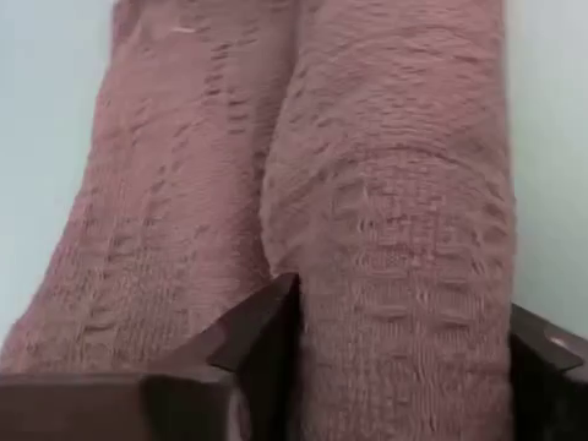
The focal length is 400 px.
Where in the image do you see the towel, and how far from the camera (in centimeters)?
(390, 245), 7.1 centimeters

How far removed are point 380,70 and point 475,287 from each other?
0.049 meters

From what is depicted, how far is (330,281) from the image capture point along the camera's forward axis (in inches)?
2.97

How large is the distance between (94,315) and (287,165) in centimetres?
7.1

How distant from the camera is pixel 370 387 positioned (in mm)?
66

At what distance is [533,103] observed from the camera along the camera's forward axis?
11.7cm

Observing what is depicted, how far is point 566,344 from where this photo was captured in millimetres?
62

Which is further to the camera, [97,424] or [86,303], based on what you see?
[86,303]

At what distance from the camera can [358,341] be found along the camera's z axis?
0.069 m

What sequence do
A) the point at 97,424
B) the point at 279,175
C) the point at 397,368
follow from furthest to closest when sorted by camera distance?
the point at 279,175, the point at 397,368, the point at 97,424

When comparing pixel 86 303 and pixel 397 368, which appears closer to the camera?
pixel 397 368

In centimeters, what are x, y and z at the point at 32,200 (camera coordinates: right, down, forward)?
(-9.8, -0.8, 15.8)

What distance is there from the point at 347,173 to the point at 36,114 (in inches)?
5.95

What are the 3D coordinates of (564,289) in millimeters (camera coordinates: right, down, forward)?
(72, 18, 99)

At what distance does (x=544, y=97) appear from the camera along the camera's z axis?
11.6cm

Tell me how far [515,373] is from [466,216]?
0.095 feet

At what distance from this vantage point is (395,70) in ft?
0.271

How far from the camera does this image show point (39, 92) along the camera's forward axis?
0.571 feet
